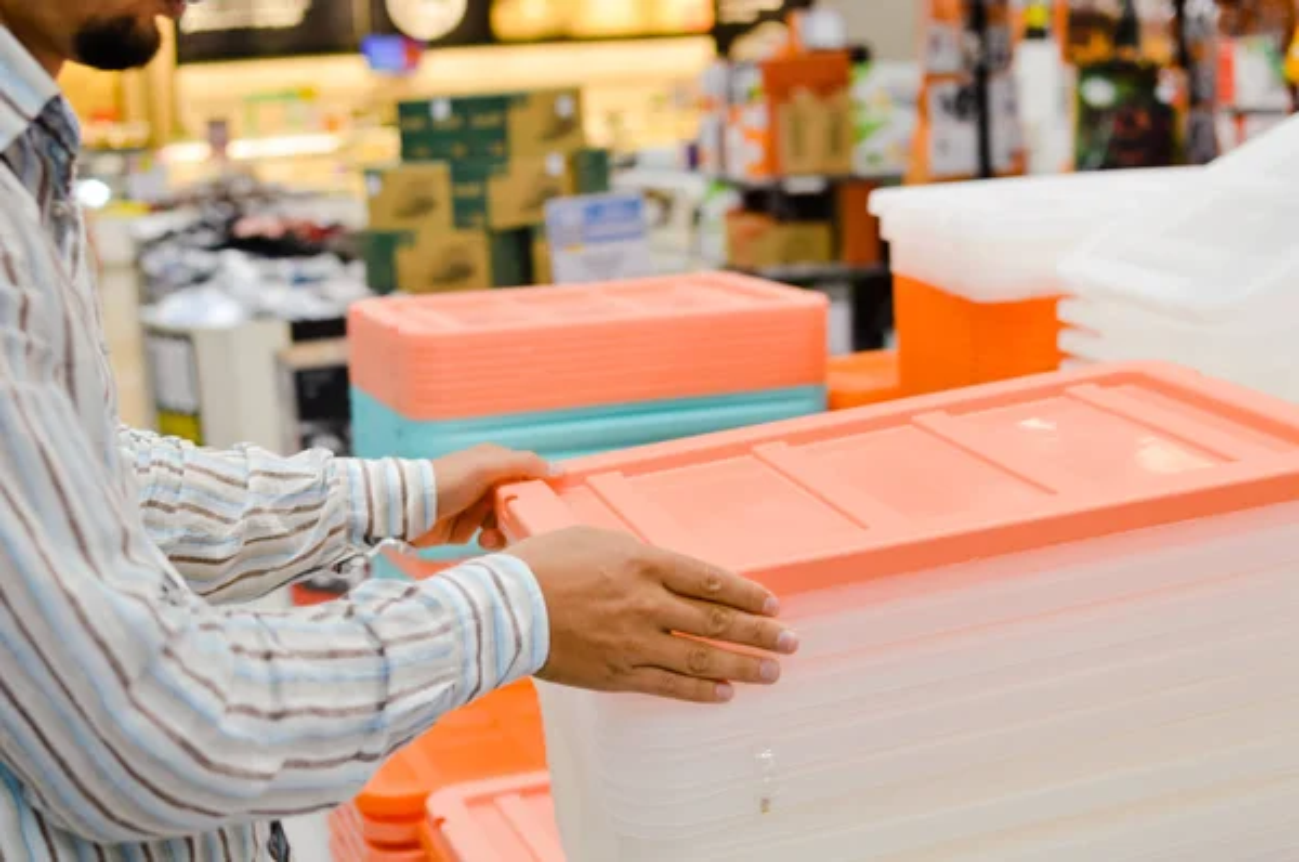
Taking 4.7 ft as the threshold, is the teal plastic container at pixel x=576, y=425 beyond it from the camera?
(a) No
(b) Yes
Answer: (b)
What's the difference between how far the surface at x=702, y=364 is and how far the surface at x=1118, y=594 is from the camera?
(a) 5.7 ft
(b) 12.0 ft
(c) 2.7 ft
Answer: (c)
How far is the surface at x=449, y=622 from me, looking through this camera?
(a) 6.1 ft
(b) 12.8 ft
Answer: (a)
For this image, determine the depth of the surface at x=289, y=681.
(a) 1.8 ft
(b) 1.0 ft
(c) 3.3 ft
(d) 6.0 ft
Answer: (d)
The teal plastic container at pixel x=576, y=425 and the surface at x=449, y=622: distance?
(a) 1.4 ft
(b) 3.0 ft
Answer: (b)
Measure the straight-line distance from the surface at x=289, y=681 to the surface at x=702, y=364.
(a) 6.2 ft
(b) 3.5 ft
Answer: (b)
